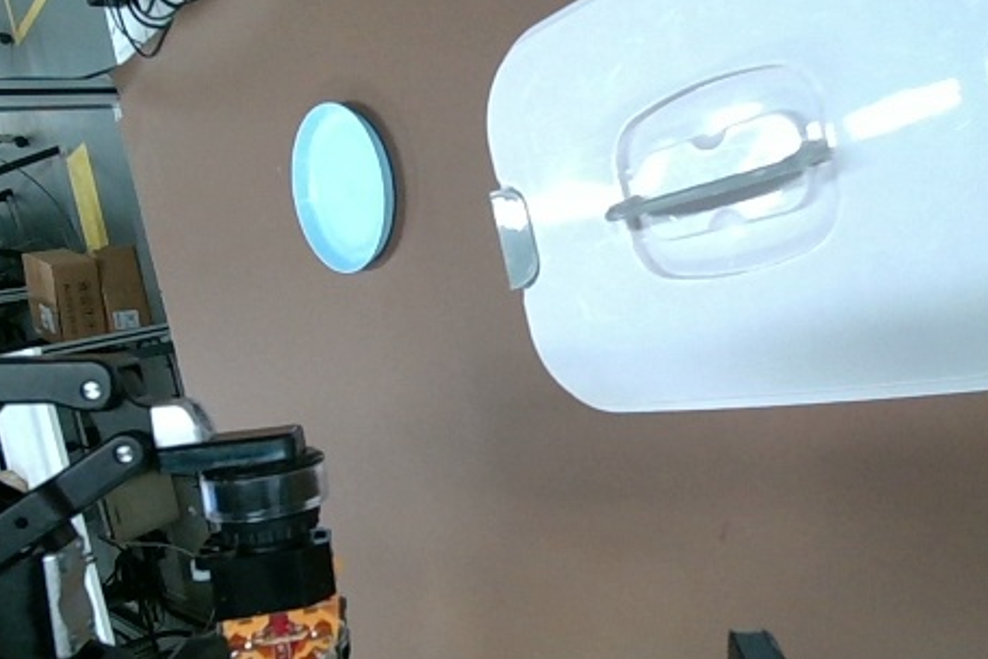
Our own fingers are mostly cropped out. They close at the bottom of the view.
> Estimate how far the switch at 276,638 sits to the left or right of the gripper tips.
[1] left: 6 centimetres
[2] right: 6 centimetres
1
> remaining fingertip advance to the switch at 276,638?
[1] 2 centimetres
[2] 7 centimetres
[3] 4 centimetres
2
